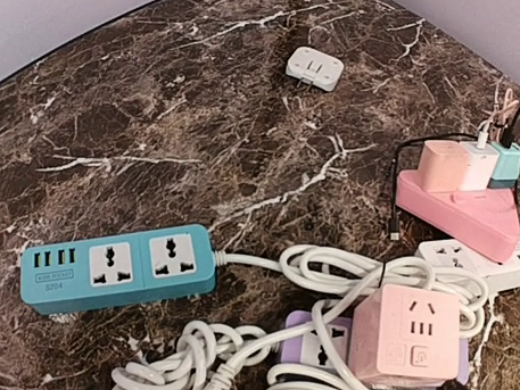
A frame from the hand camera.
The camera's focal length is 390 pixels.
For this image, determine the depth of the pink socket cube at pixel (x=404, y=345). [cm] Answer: 21.9 cm
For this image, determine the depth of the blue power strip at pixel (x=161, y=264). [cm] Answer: 28.8 cm
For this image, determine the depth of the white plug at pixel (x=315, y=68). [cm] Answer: 45.7 cm
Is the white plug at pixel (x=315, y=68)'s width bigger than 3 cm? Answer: Yes
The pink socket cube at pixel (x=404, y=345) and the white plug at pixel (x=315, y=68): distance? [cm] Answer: 34.7 cm
